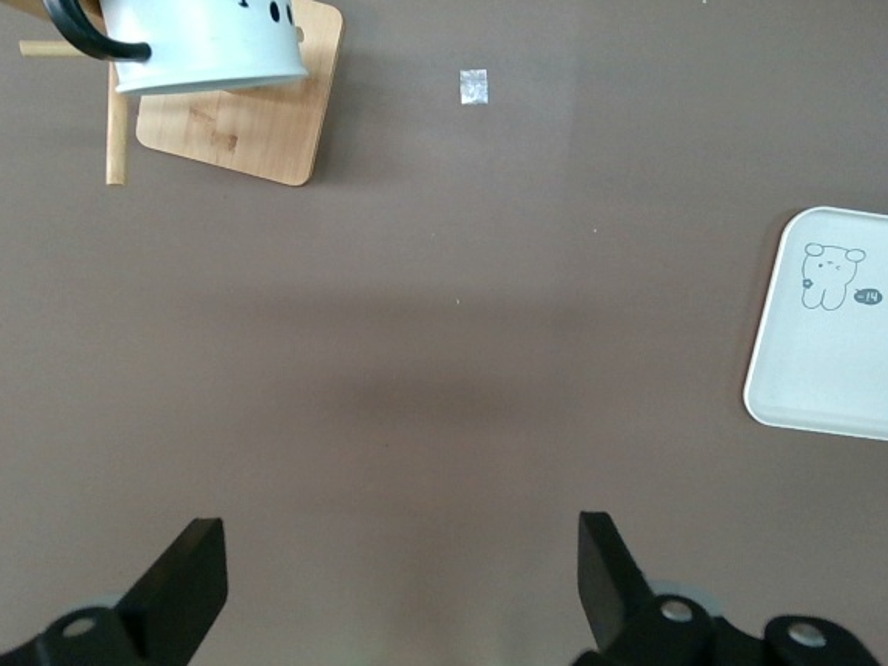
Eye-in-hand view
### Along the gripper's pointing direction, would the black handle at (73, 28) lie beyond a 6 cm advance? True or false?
true

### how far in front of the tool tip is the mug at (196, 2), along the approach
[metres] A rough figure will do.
Looks like 0.11 m.

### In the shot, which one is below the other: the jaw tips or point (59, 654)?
Point (59, 654) appears below the jaw tips in the shot.

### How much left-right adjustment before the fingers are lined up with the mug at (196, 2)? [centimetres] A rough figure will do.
Around 10 cm left.

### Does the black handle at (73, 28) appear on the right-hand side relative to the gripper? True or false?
false

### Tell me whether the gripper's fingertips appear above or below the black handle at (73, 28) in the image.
In the image, the gripper's fingertips are below the black handle at (73, 28).

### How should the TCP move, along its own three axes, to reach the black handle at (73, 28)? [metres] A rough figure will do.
Move 0.14 m left, 0.16 m up and 0.09 m forward.

